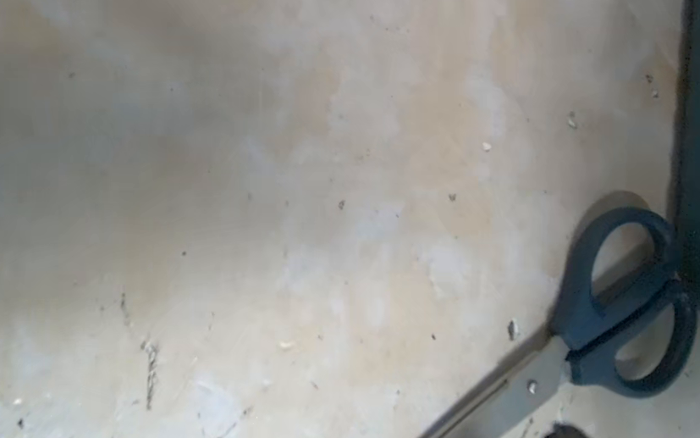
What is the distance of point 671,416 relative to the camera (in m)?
0.27

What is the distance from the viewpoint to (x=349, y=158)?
0.18 meters

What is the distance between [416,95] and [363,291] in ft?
0.21

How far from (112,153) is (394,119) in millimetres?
90

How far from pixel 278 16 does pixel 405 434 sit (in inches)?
5.10

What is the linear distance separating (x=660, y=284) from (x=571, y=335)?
1.98 inches

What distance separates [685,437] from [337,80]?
0.689 ft

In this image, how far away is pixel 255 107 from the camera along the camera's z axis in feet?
0.53

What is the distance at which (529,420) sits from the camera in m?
0.23

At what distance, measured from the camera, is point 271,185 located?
167 millimetres

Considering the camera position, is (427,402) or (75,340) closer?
(75,340)

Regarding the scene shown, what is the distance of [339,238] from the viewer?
0.18m

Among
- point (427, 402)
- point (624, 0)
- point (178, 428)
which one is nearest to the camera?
point (178, 428)

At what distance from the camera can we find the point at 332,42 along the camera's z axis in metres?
0.17

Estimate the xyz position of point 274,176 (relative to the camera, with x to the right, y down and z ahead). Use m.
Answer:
(-0.023, -0.012, 0.167)

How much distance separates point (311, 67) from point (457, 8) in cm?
6.4

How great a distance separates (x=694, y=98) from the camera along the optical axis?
0.26 meters

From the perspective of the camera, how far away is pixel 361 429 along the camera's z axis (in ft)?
0.61

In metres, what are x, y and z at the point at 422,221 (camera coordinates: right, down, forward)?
(0.023, 0.000, 0.196)

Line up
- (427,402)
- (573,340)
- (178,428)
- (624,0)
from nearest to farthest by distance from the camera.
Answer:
(178,428), (427,402), (573,340), (624,0)

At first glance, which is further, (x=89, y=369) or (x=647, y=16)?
(x=647, y=16)

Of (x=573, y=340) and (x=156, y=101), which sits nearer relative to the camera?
(x=156, y=101)

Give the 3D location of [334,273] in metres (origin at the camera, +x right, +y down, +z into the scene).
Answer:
(-0.006, 0.015, 0.179)
